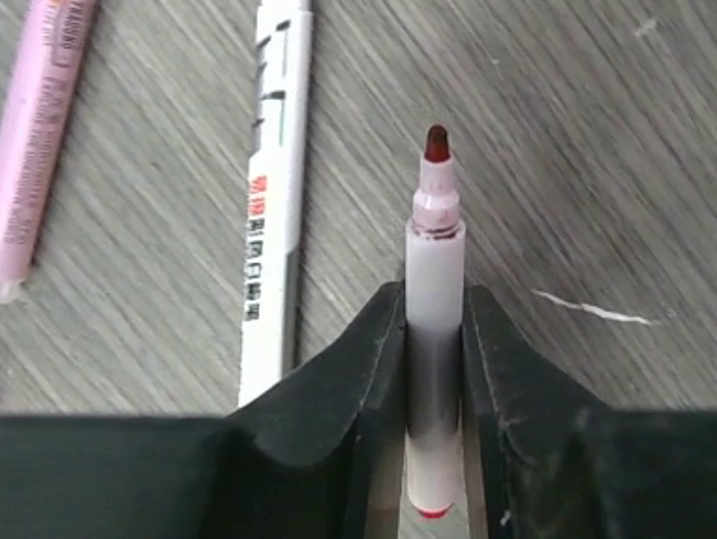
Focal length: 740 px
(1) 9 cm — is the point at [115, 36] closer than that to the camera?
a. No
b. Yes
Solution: a
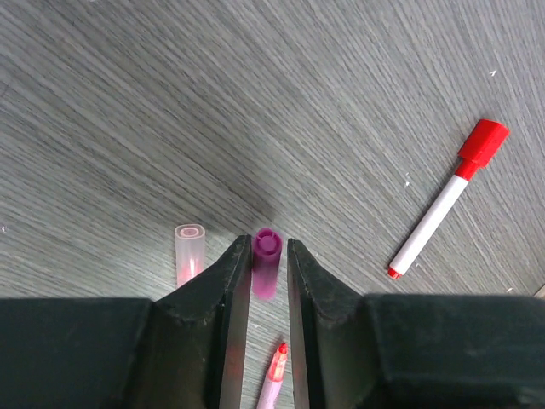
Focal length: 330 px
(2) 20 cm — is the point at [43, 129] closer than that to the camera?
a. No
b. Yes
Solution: b
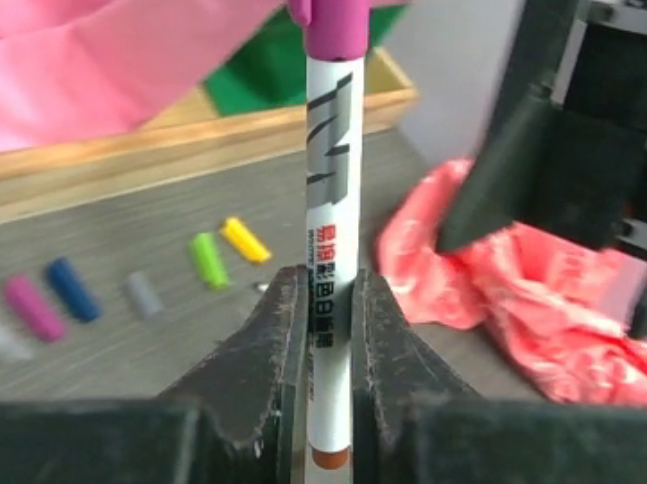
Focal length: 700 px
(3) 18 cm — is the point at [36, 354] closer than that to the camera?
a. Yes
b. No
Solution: b
